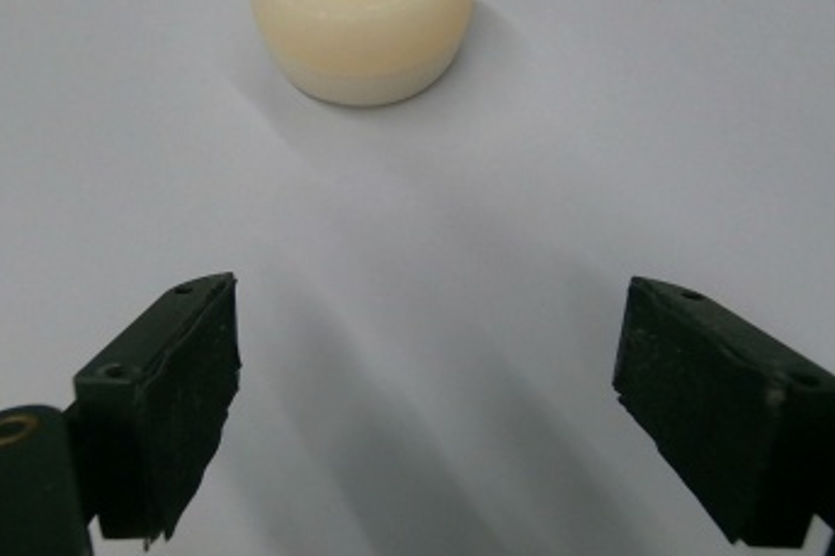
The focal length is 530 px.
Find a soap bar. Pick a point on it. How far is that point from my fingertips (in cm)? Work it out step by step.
Where the fingertips would meet: at (416, 304), depth ≈ 11.2 cm
Soap bar: at (362, 30), depth ≈ 14.0 cm
Ahead = object depth − fingertip depth = 14.0 − 11.2 = 2.8 cm
Right of the fingertips ≈ -1.2 cm
Down from the fingertips ≈ -7.1 cm
Total distance = √(ahead² + right² + down²) = √(2.8² + (-1.2)² + (-7.1)²) = 7.7 cm
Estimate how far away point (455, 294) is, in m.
0.14
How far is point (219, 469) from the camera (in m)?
0.12
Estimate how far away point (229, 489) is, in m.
0.12
